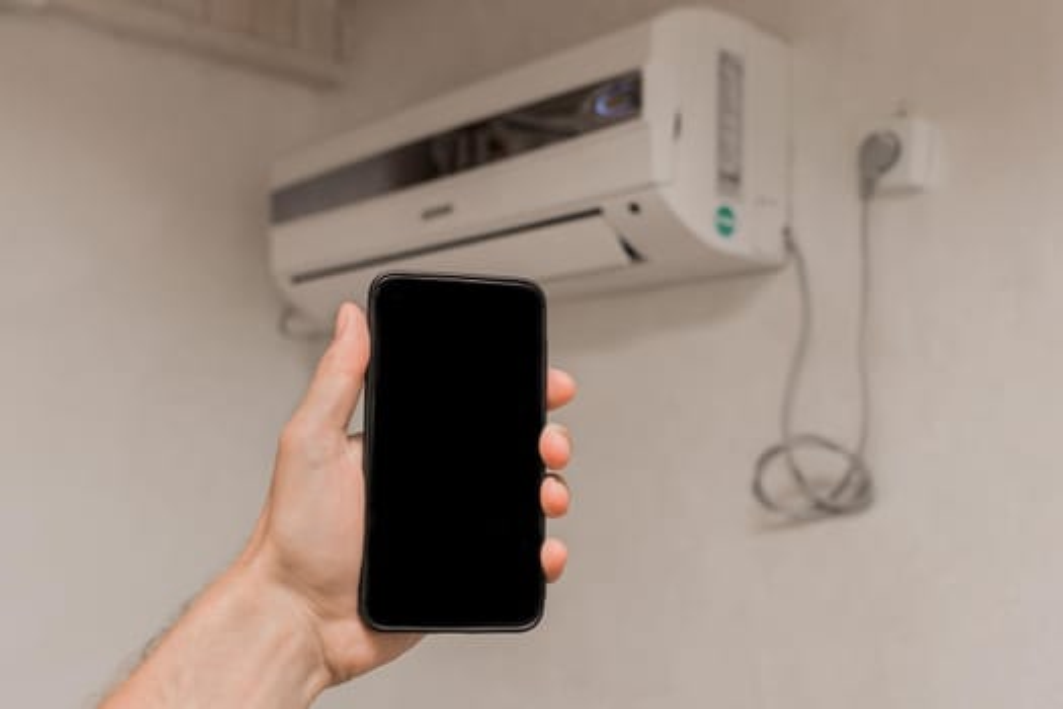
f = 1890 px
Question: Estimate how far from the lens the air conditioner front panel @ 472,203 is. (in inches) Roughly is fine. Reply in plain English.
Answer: In this image, the depth of the air conditioner front panel @ 472,203 is roughly 89 in.

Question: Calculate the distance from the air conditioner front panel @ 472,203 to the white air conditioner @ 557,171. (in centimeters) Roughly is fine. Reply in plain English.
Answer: A straight line from the air conditioner front panel @ 472,203 to the white air conditioner @ 557,171 would be 16 cm long.

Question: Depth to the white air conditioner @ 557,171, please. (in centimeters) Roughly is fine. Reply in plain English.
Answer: Along the camera's viewing axis, the white air conditioner @ 557,171 is 215 cm out.

